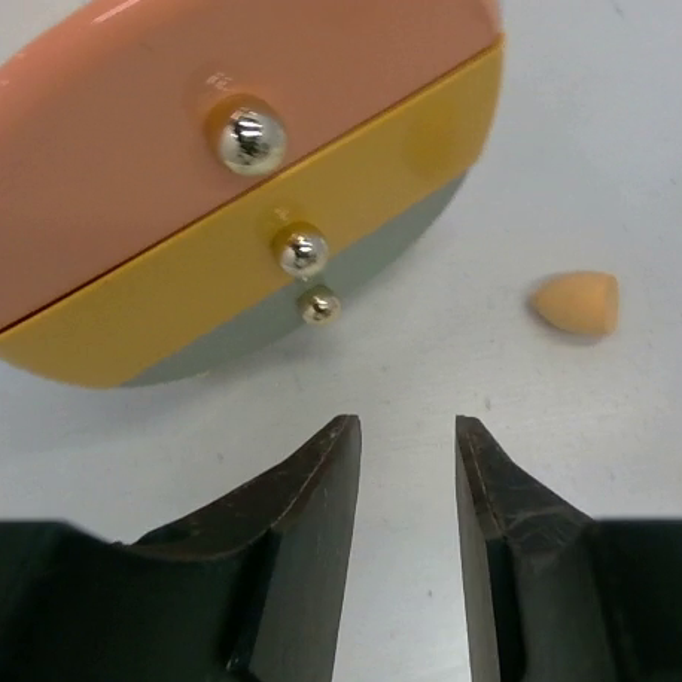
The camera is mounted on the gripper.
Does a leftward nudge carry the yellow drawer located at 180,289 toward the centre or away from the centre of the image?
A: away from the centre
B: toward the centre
A
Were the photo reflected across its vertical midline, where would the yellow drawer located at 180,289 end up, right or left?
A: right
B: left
A
